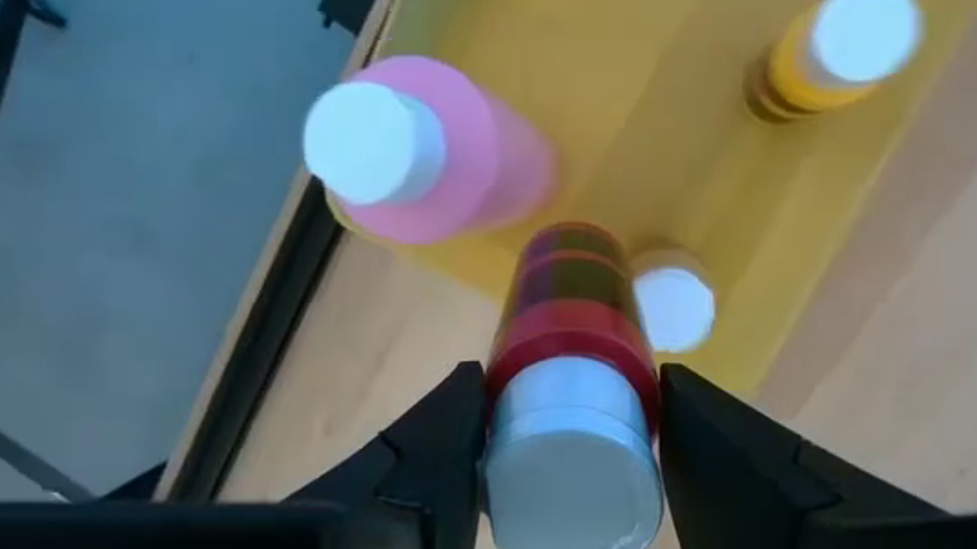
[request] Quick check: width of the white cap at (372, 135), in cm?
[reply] ~3 centimetres
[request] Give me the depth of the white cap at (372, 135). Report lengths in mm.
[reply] ~131 millimetres
